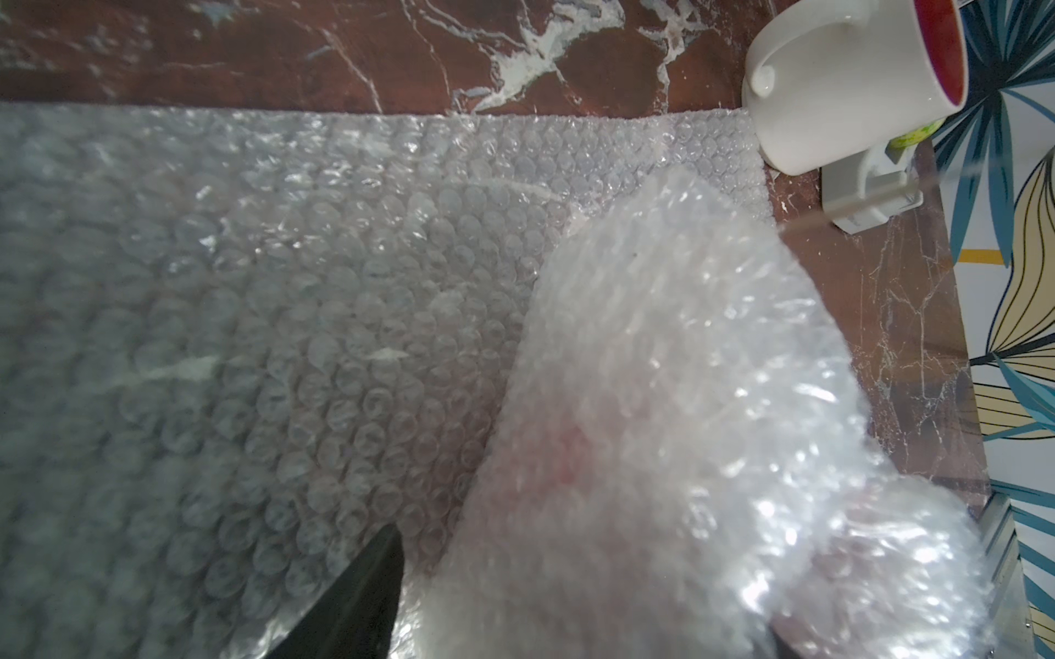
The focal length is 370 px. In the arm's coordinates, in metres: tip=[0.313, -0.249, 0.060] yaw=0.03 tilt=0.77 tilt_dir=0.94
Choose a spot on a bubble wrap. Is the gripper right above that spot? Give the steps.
Bubble wrap: at (268, 278)
Where the gripper would land: (463, 491)
Gap right in the picture ≈ -0.062 m
Gap up in the picture ≈ 0.066 m
Picture right, in the arm's axes = (cos(yaw), sin(yaw)) = (cos(0.03), sin(0.03)) = (1.000, 0.030)
Picture up, in the arm's axes = (-sin(yaw), cos(yaw)) = (-0.030, 1.000)
Move = gap right × picture right + gap up × picture up = -0.062 × (1.000, 0.030) + 0.066 × (-0.030, 1.000) = (-0.064, 0.064) m
Target = tip + move = (0.313, -0.249) + (-0.064, 0.064) = (0.249, -0.185) m
Distance to move = √((-0.064)² + 0.064²) = 0.091 m
Lined up (within 0.02 m)? 0.091 ≥ 0.02, so no
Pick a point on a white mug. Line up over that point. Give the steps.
White mug: at (855, 67)
Where the gripper would land: (463, 491)
Gap right in the picture ≈ 0.183 m
Gap up in the picture ≈ 0.185 m
Picture right, in the arm's axes = (cos(yaw), sin(yaw)) = (cos(0.03), sin(0.03)) = (1.000, 0.030)
Picture up, in the arm's axes = (-sin(yaw), cos(yaw)) = (-0.030, 1.000)
Move = gap right × picture right + gap up × picture up = 0.183 × (1.000, 0.030) + 0.185 × (-0.030, 1.000) = (0.177, 0.190) m
Target = tip + move = (0.313, -0.249) + (0.177, 0.190) = (0.490, -0.059) m
Distance to move = √(0.177² + 0.190²) = 0.260 m
Lined up already (within 0.02 m)? 0.260 ≥ 0.02, so no
